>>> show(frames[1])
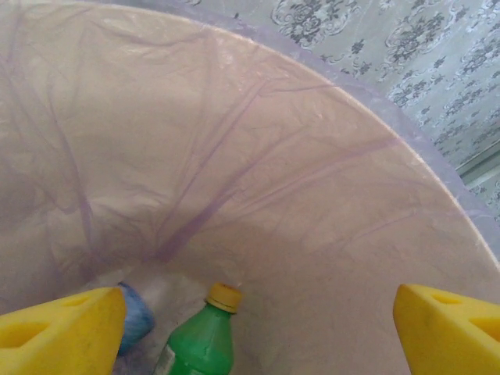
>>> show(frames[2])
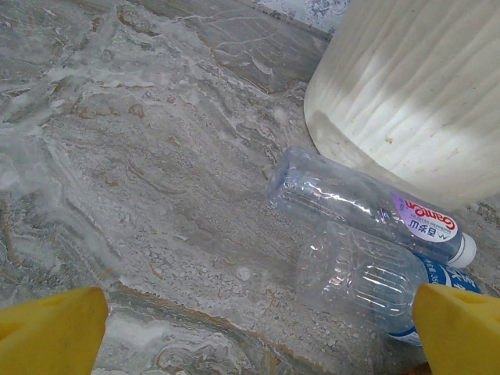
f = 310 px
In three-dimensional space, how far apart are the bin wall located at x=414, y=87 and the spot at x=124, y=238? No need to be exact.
0.23 m
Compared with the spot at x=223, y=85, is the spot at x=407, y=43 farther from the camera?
no
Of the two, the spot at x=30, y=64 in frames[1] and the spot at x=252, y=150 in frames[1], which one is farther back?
the spot at x=252, y=150 in frames[1]
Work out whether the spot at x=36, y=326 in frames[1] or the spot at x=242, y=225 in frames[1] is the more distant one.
the spot at x=242, y=225 in frames[1]
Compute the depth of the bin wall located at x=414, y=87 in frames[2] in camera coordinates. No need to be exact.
0.21 m
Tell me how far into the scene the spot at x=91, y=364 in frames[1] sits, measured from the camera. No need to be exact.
0.08 m
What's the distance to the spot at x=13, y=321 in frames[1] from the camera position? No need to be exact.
0.07 m
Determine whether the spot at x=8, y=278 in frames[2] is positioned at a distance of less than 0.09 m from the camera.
no
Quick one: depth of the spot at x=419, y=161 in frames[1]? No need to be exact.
0.16 m
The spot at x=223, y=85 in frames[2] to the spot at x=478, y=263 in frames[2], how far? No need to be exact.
0.32 m
